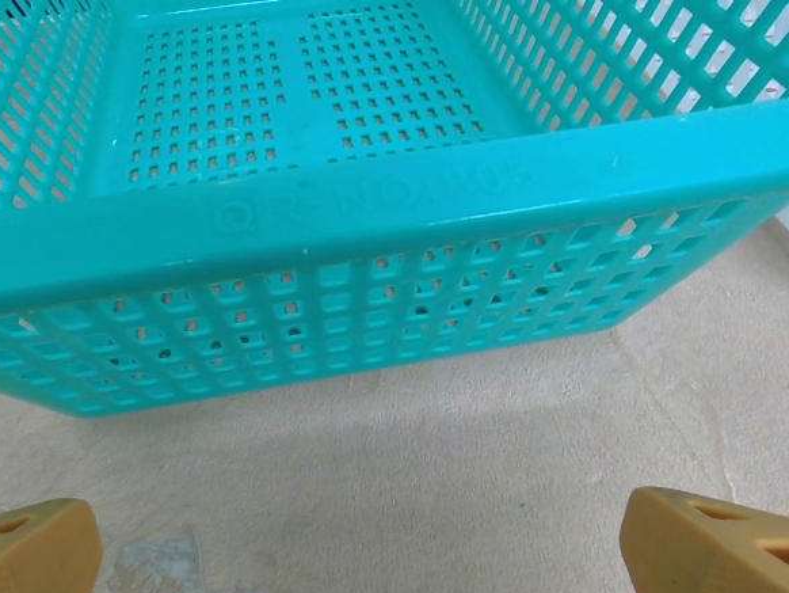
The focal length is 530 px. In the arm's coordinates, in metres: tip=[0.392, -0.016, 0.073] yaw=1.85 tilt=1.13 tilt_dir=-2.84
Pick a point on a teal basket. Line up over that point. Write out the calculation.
Teal basket: pixel (187, 200)
Going straight down, the gripper lands at: (362, 588)
Offset right in the image ~ -0.021 m
Offset up in the image ~ 0.027 m
Image right, in the arm's axes = (cos(yaw), sin(yaw)) = (cos(1.85), sin(1.85)) = (-0.276, 0.961)
Image up, in the arm's axes = (-sin(yaw), cos(yaw)) = (-0.961, -0.276)
Move = offset right * image right + offset up * image up = -0.021 * (-0.276, 0.961) + 0.027 * (-0.961, -0.276) = (-0.020, -0.028) m
New position = tip + move = (0.392, -0.016) + (-0.020, -0.028) = (0.372, -0.044) m
Length of the move = sqrt((-0.020)**2 + (-0.028)**2) = 0.034 m
Lined up before the move (within 0.02 m)? 0.034 >= 0.02, so no
